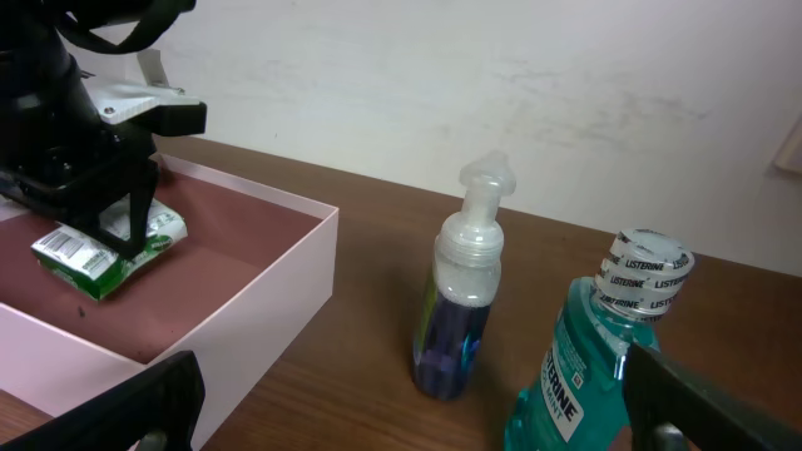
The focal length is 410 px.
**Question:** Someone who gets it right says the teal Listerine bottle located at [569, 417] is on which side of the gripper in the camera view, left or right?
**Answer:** Right.

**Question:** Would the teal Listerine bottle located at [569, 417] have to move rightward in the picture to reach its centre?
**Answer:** No.

